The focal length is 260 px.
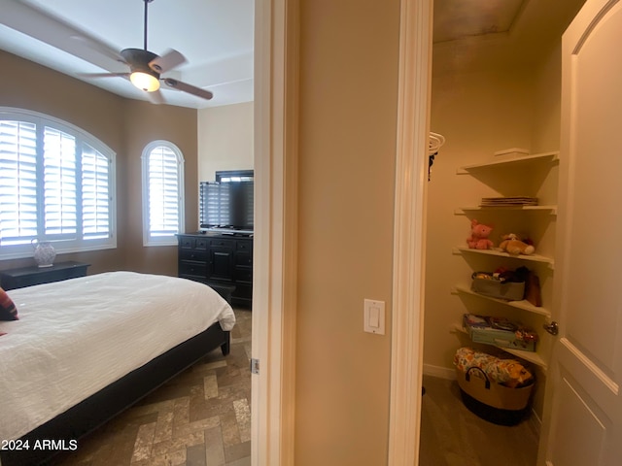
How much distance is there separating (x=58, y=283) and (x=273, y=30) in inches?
110

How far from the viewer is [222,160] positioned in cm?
443

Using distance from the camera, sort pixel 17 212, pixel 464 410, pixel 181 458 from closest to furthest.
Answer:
pixel 181 458 → pixel 464 410 → pixel 17 212

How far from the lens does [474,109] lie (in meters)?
2.10

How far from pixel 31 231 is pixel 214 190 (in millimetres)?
2243

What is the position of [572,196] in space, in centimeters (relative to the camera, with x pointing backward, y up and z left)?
(-112, 16, -112)

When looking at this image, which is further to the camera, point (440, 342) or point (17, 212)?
point (17, 212)

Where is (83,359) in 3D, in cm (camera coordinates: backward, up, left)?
(-145, -70, 126)

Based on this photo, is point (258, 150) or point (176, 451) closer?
point (258, 150)

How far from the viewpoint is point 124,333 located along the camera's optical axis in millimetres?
1680

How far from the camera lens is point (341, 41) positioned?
815 millimetres

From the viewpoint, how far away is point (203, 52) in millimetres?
3160

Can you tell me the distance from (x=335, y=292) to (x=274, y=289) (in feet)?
0.66

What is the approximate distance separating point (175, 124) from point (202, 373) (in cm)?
392

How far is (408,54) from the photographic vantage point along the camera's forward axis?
0.73 metres

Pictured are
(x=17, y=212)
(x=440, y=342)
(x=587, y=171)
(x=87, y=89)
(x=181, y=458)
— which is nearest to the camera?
(x=587, y=171)

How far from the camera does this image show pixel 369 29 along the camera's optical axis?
0.78m

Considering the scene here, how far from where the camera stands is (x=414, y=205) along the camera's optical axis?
0.75 metres

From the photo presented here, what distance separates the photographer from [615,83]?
902 mm

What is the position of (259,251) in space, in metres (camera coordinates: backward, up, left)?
(-0.85, -0.06, 0.17)

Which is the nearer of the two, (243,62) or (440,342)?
(440,342)

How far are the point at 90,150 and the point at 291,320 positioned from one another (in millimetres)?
4422

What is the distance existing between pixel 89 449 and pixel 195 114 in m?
4.52
